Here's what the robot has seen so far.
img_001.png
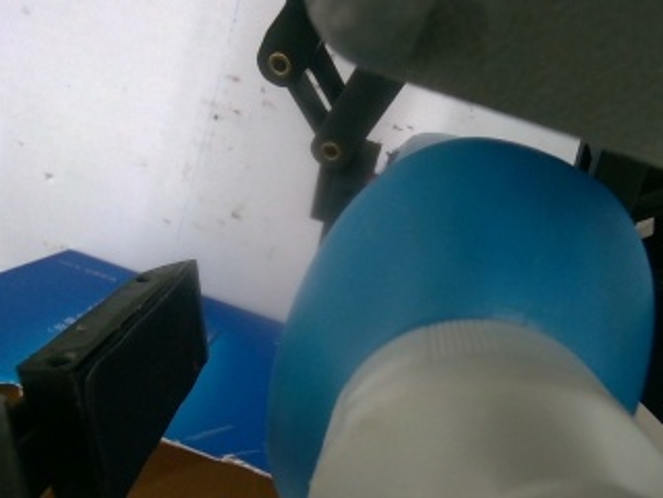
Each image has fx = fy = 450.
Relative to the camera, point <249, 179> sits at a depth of 35.9 cm.
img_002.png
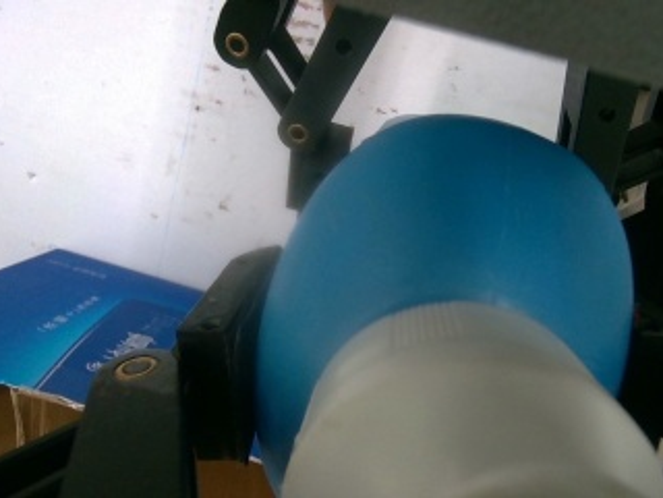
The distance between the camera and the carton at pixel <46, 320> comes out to 29.0 cm.
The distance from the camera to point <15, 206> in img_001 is 38.8 cm.
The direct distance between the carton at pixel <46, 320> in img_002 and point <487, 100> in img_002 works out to 33.1 cm.
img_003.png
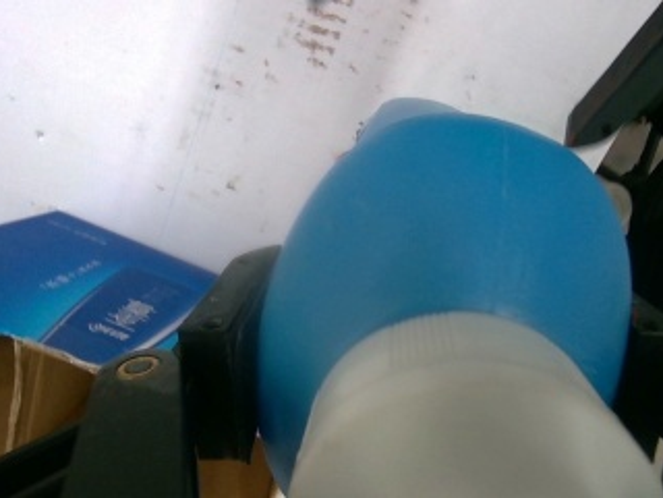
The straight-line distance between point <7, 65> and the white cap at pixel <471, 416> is 43.7 cm.
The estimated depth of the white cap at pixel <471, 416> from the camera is 4.5 cm.
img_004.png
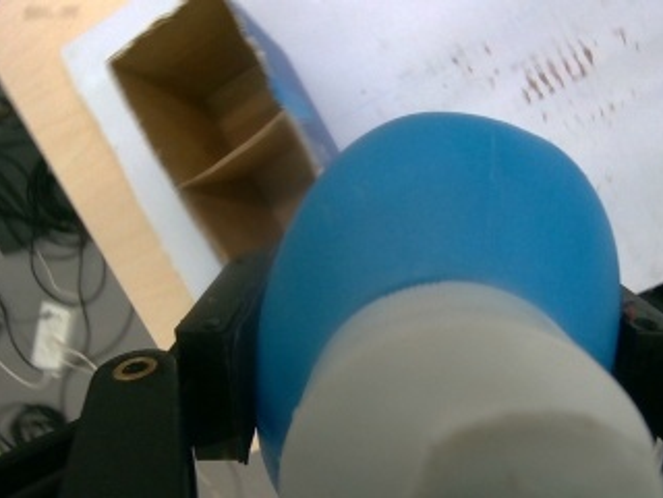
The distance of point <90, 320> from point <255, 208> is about 111.8 cm.
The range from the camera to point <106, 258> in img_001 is 39.1 cm.
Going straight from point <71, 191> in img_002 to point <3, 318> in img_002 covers 13.0 cm.
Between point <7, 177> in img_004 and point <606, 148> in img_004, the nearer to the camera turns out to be point <606, 148> in img_004.
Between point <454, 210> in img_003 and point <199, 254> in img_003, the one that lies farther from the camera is point <199, 254> in img_003.
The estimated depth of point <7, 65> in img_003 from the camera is 35.8 cm.
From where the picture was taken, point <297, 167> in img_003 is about 36.0 cm away.
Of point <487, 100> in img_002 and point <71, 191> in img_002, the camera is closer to point <487, 100> in img_002.
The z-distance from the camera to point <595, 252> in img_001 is 7.3 cm.
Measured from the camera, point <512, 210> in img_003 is 6.8 cm away.
